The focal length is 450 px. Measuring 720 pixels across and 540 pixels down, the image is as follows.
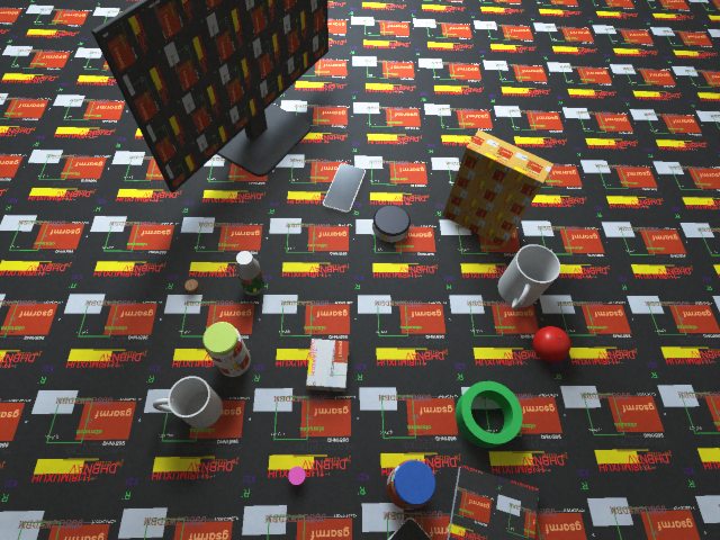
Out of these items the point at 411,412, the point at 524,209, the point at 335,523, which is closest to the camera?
the point at 335,523

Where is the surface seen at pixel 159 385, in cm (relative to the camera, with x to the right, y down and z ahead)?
(-37.8, 21.7, 85.6)

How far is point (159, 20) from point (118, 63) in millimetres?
99

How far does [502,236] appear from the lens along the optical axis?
102.2 centimetres

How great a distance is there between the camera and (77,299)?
932 millimetres

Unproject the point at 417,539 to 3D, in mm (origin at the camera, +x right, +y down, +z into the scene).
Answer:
(95, 443, 747)

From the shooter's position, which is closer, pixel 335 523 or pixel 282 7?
pixel 335 523

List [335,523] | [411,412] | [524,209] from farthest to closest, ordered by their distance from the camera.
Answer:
[524,209]
[411,412]
[335,523]

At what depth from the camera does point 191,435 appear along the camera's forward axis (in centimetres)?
81.5

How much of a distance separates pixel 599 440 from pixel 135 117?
102.3cm

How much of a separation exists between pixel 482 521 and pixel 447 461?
10.6 cm

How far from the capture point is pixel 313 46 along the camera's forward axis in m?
1.16

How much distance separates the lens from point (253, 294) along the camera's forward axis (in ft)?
3.12

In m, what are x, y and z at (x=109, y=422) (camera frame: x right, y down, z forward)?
(-0.452, 0.275, 0.820)

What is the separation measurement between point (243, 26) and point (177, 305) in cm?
57.8

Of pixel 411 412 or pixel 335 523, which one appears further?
pixel 411 412

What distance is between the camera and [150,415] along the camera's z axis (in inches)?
32.63

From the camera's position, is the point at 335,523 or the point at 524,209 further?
the point at 524,209

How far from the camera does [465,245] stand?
1045mm

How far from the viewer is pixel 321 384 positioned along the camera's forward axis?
33.20 inches

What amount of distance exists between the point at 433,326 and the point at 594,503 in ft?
1.36

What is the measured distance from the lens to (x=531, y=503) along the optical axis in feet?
2.53

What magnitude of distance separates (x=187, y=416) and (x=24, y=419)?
332 mm
